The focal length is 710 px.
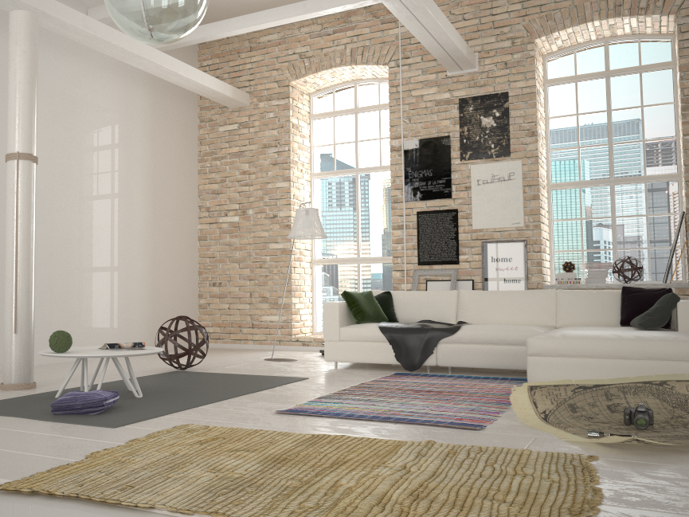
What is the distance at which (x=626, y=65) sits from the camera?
8966 mm

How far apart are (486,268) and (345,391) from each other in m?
3.80

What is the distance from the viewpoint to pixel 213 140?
34.0ft

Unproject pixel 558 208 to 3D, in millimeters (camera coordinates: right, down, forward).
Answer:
(2610, -622, 9186)

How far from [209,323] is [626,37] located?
6528 mm

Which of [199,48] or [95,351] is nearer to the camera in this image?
[95,351]

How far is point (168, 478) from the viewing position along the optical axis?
9.16ft

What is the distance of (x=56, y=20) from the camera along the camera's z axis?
22.1ft

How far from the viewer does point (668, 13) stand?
322 inches

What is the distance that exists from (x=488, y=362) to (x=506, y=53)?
4081 mm

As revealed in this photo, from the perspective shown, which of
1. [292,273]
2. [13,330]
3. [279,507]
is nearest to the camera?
[279,507]

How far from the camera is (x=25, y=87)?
5.52m

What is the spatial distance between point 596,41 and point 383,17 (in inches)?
102

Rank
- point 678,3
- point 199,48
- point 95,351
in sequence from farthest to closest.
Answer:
point 199,48 > point 678,3 > point 95,351

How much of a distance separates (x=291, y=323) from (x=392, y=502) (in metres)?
7.26

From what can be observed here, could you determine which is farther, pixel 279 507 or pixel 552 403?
pixel 552 403

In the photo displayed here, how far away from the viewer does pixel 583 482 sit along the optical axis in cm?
291

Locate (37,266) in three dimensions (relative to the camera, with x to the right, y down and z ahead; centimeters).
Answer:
(-337, 9, 746)

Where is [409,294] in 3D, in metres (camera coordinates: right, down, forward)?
(0.69, 0.38, 7.79)

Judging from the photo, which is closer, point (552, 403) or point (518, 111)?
point (552, 403)

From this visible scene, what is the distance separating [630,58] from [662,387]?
5.60 meters

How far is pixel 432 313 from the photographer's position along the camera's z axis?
299 inches

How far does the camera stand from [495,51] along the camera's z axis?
8.86 m
